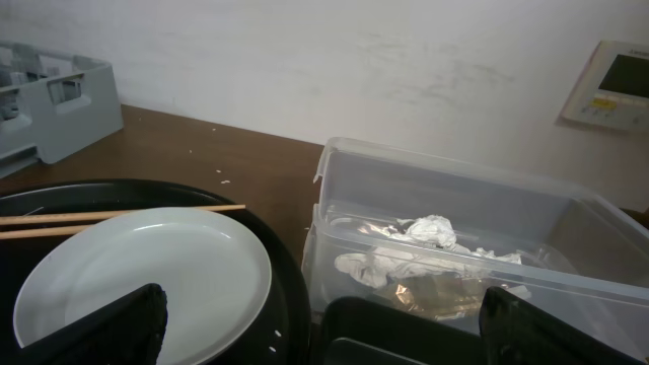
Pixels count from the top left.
distance camera the spot at column 430, row 343
Report lengths in centimetres. Answer in JSON.
Answer: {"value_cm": 26.6}
distance camera the spot at column 90, row 326
Report lengths in centimetres. Answer in JSON.
Answer: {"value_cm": 6.7}
distance camera the spot at column 402, row 104
Report lengths in centimetres. Answer in JSON.
Answer: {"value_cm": 57.7}
distance camera the spot at column 91, row 163
Report lengths in centimetres. Answer in JSON.
Answer: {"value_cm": 44.8}
distance camera the spot at column 484, row 111
Report lengths in centimetres. Answer in JSON.
Answer: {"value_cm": 56.4}
distance camera the spot at column 222, row 64
Report lengths in centimetres. Answer in JSON.
Answer: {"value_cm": 58.3}
